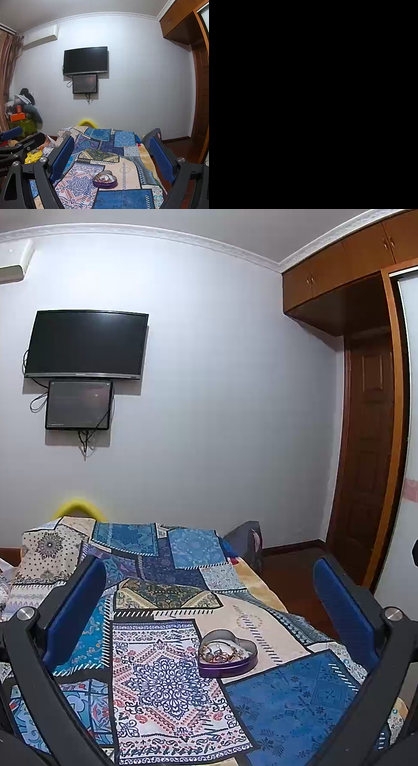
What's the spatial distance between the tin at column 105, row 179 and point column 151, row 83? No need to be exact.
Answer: 164 cm
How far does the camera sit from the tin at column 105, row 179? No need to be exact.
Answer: 37 cm
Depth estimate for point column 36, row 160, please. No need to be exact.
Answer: 59 cm
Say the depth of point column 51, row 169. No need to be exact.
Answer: 7 cm
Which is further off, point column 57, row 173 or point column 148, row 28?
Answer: point column 148, row 28
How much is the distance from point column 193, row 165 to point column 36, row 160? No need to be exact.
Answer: 87 cm
